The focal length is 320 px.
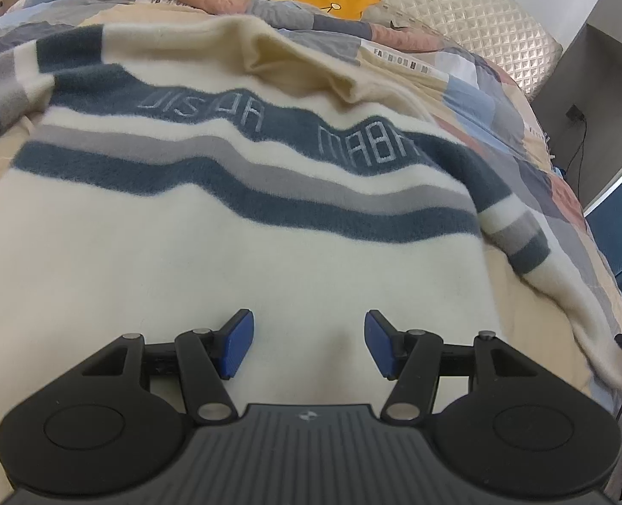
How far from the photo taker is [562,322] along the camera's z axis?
0.327 metres

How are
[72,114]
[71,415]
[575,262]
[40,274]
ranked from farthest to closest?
1. [575,262]
2. [72,114]
3. [40,274]
4. [71,415]

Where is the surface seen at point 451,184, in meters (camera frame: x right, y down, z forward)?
(0.145, -0.070, 0.302)

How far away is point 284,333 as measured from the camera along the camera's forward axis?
16.8 centimetres

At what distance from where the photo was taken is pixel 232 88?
307 mm

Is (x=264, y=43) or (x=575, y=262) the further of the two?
(x=575, y=262)

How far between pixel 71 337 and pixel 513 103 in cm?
120.5

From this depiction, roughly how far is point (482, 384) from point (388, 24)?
1.249 m

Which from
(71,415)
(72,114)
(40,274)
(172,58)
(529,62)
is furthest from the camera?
(529,62)

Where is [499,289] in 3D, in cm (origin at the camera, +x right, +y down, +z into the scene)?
(19.7, 4.0, 29.1)

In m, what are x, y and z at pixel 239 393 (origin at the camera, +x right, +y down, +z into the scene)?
(-0.034, 0.067, 0.138)

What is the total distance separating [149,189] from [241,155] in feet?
0.269

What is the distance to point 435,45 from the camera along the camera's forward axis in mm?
753

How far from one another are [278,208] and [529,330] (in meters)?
0.297

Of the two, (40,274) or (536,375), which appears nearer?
(536,375)

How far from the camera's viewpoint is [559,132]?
130.3cm

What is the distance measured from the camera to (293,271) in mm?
198

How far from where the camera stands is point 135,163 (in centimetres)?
19.3

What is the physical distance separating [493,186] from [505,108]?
634mm

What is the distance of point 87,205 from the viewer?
162 millimetres

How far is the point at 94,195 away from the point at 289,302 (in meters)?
0.142

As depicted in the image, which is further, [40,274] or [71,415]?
[40,274]

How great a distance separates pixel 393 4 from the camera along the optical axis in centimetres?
88.3
